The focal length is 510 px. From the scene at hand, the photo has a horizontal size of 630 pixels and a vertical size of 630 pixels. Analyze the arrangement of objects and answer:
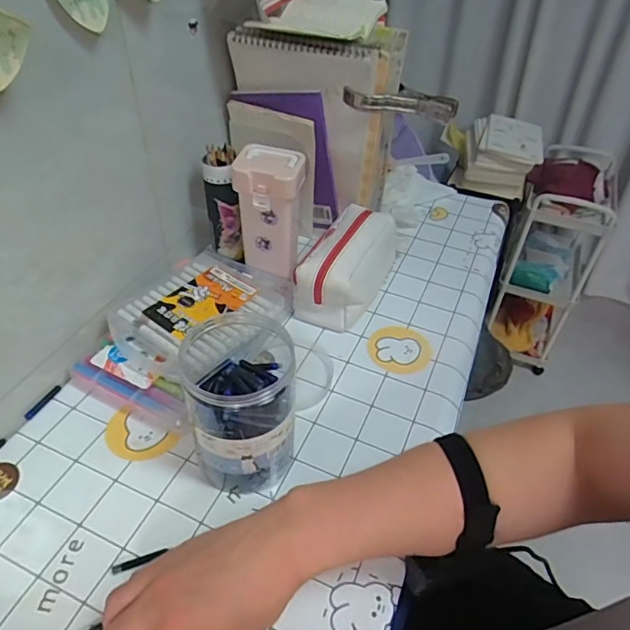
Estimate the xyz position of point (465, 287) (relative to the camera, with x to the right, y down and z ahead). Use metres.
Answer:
(0.224, -0.040, 0.759)

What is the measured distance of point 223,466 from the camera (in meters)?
0.466

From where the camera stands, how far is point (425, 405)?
1.936ft

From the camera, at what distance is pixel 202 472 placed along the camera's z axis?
511mm

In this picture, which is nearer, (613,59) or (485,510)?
(485,510)

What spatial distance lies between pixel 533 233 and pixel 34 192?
60.05 inches

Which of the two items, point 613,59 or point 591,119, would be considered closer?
point 613,59

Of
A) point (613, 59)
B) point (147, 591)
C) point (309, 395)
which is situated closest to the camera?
point (147, 591)

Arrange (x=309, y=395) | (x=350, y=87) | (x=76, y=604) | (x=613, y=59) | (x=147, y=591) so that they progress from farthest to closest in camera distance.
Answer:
1. (x=613, y=59)
2. (x=350, y=87)
3. (x=309, y=395)
4. (x=76, y=604)
5. (x=147, y=591)

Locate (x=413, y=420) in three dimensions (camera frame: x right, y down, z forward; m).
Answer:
(0.110, 0.118, 0.573)

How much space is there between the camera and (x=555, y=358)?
170.8cm

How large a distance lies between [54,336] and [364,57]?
1.633 feet

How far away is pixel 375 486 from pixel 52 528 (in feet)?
1.001

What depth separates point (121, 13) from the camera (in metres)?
0.494

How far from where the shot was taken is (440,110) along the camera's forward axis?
662 mm

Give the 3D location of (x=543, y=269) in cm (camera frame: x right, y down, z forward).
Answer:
(68.9, -13.7, 153.5)

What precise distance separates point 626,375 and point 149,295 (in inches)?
65.74

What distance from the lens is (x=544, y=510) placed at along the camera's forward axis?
389 millimetres

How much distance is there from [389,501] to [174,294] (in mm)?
384

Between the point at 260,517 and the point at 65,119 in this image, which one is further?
the point at 65,119

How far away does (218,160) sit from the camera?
0.667 metres

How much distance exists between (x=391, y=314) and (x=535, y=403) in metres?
1.206

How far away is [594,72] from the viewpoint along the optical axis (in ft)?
6.610
